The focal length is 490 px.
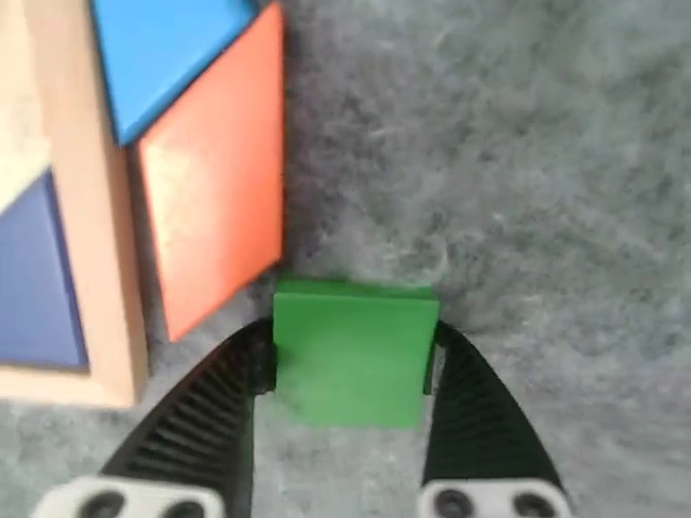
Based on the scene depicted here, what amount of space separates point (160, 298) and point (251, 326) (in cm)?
2.3

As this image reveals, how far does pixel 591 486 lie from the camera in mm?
149

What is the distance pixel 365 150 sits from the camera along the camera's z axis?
98 mm

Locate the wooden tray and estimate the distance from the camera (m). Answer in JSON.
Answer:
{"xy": [86, 215], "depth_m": 0.099}

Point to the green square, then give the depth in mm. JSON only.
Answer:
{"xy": [351, 356], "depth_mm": 118}

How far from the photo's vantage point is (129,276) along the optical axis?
0.109 m

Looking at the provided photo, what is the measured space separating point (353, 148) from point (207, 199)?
31mm

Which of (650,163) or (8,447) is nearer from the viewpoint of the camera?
(650,163)

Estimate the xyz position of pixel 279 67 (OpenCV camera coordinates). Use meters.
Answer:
(-0.013, -0.033, 0.084)

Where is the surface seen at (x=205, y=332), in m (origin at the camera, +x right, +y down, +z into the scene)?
(-0.038, 0.018, 0.122)

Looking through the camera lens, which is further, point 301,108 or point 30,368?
point 30,368

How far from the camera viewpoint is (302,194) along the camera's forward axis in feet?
0.339

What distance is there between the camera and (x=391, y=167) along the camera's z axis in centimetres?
10.0

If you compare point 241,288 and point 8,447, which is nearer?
point 241,288

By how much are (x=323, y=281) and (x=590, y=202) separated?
6.1 cm

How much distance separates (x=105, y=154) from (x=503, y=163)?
0.079 metres

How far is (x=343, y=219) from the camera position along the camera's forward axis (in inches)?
4.17

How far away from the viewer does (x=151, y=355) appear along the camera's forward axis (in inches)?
4.94

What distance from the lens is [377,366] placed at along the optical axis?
0.391ft
